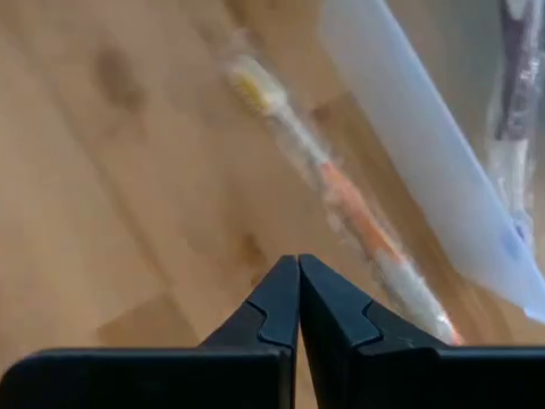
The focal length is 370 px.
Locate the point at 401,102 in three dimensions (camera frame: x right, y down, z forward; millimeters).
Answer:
(67, -53, 192)

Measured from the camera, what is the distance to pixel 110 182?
174 millimetres

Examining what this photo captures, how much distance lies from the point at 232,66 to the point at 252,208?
7.2 centimetres

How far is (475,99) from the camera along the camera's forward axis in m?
0.194

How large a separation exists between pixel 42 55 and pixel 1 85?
2.4 cm

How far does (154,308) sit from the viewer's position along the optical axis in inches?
6.87

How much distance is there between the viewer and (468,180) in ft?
0.637

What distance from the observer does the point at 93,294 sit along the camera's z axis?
171 mm

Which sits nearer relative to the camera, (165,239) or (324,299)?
(324,299)

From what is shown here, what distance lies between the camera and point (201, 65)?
0.181 meters

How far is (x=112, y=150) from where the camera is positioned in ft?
0.572

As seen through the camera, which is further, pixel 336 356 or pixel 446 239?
pixel 446 239

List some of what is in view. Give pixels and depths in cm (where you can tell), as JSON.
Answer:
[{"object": "clear bin", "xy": [430, 170]}, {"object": "single orange-handled toothbrush", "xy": [334, 199], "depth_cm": 18.7}]

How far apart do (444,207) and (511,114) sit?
0.061 m

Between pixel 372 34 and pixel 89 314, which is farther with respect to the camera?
pixel 372 34

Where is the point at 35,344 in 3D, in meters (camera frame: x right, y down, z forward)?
(-0.110, 0.065, 0.167)

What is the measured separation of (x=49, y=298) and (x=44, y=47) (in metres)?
0.119

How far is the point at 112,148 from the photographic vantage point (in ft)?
0.572
